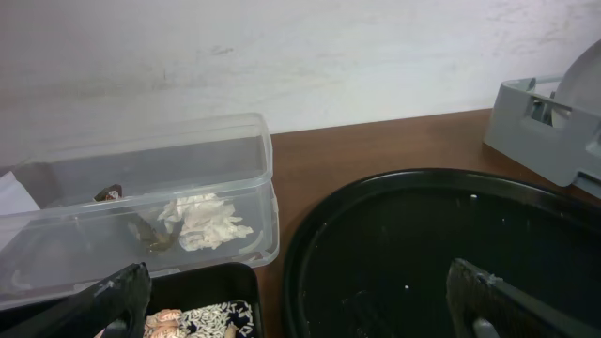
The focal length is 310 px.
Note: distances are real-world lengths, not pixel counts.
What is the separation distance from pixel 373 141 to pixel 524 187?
25.2 cm

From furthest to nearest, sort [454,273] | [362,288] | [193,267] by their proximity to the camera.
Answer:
1. [193,267]
2. [362,288]
3. [454,273]

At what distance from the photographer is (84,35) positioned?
19.42 inches

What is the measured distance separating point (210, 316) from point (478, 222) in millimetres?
309

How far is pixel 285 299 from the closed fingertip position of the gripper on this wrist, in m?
0.194

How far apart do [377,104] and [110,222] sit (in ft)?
1.712

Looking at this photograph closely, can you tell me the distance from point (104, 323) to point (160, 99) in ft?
1.834

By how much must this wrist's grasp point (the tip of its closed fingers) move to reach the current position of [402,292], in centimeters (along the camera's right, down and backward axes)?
(9.5, 8.0, -18.7)

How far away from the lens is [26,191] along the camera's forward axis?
0.408 meters

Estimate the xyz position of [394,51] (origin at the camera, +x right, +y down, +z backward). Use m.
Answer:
(0.180, -0.228, -0.584)

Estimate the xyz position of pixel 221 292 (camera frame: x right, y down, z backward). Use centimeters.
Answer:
(-7.5, 11.5, -28.4)

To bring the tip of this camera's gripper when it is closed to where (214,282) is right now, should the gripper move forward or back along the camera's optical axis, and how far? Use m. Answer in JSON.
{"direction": "forward", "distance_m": 0.185}

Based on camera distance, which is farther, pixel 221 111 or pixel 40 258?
pixel 221 111

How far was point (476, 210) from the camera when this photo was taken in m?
0.373

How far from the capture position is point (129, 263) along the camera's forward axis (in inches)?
12.33

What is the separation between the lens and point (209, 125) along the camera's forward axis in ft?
1.407

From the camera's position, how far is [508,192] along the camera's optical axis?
0.387 m

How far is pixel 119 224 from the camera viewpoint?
276 millimetres

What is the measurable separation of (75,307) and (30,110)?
65.1 cm

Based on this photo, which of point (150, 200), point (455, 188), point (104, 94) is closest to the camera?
point (150, 200)

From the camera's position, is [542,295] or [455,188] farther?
[455,188]

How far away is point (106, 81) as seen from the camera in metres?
0.532

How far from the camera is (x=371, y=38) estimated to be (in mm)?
566

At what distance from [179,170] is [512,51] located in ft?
2.239

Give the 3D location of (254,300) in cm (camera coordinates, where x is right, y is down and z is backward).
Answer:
(-4.2, 12.1, -28.0)

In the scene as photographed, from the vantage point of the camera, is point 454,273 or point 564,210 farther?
point 564,210

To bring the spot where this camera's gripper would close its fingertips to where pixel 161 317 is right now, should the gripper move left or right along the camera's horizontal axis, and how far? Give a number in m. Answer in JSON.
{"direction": "left", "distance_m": 0.123}
